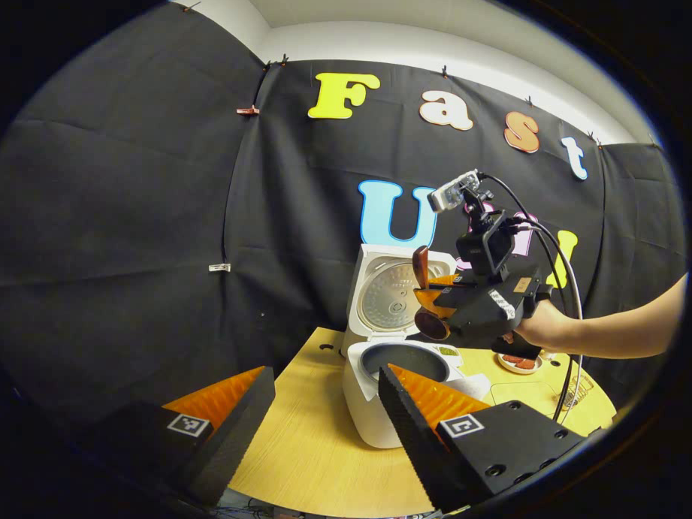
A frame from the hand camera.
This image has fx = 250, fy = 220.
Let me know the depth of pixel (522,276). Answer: 11.7 inches from the camera.
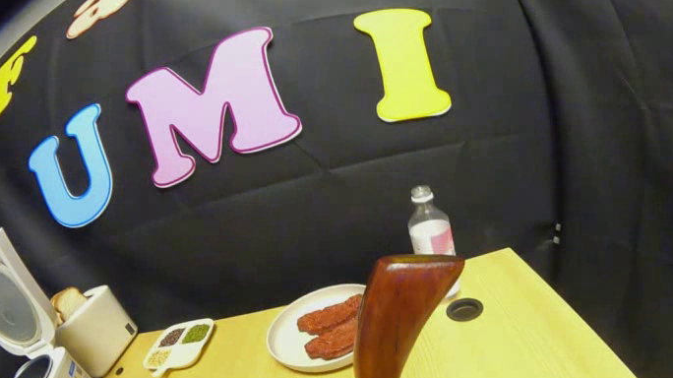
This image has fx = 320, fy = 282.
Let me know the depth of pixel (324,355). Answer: 14.6 inches from the camera.
